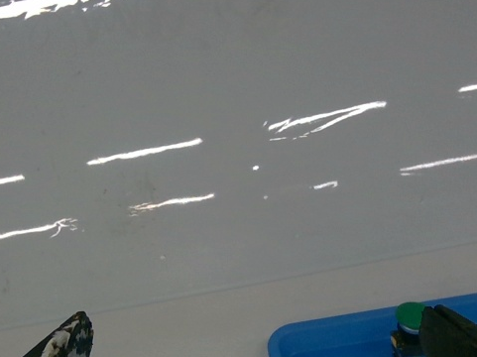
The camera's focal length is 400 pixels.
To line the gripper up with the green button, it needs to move 0.19 meters to the right.
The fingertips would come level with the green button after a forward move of 0.24 meters.
